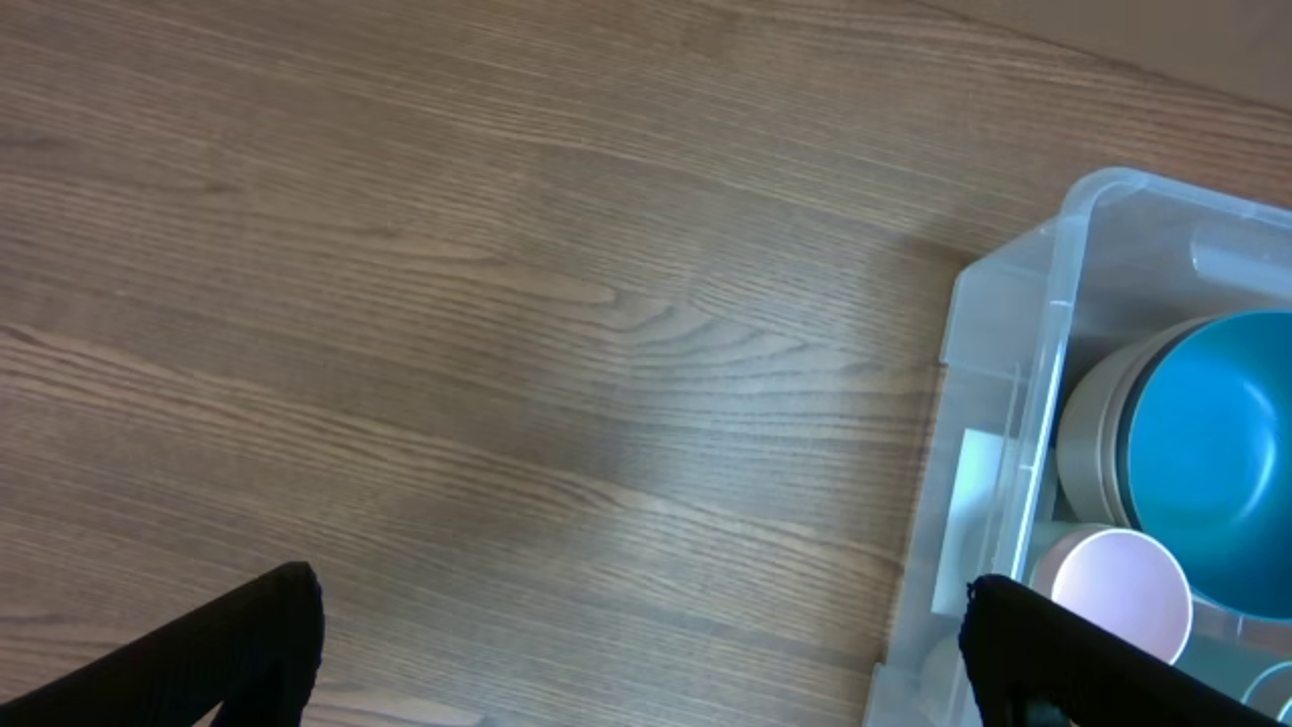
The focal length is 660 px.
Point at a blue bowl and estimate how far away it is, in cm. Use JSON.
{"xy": [1208, 433], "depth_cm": 41.7}
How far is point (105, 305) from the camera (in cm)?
41.4
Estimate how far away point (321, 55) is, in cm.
43.1
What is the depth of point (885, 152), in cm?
45.2
